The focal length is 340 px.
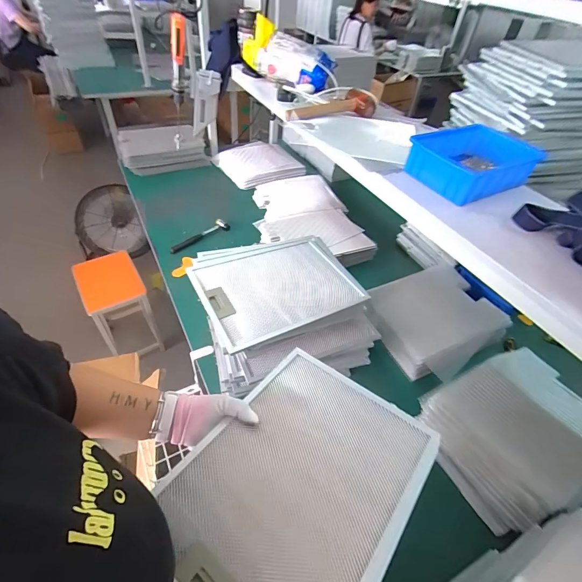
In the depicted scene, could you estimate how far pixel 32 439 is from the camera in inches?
8.79

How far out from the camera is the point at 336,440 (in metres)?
0.485

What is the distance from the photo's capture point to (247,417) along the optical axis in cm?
48.3

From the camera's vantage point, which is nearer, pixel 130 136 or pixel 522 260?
pixel 522 260

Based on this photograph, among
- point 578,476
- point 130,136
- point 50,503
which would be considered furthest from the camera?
point 130,136

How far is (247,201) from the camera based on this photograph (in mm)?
1561

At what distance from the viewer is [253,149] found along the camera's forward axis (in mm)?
1701

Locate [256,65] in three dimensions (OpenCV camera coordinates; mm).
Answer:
(-113, -736, 1094)

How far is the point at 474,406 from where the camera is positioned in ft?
2.290

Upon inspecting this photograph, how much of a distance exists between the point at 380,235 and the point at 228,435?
1.062 meters

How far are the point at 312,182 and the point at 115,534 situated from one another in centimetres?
140.9

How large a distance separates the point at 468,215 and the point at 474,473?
515 mm

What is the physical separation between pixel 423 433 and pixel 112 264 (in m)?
1.554

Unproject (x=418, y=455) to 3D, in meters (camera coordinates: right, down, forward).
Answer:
(0.172, 0.222, 0.453)

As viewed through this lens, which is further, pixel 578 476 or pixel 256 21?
pixel 256 21

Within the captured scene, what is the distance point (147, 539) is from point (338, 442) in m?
0.288

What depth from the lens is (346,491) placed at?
432 mm

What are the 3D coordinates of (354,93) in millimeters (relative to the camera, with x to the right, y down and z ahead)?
(175, -540, 919)

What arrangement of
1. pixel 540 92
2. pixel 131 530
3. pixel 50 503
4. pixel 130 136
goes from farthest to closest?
1. pixel 130 136
2. pixel 540 92
3. pixel 131 530
4. pixel 50 503

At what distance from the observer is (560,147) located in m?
0.796

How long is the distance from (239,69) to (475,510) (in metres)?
1.473

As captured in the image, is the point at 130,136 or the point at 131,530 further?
the point at 130,136

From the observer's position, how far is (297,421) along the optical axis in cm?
50.5
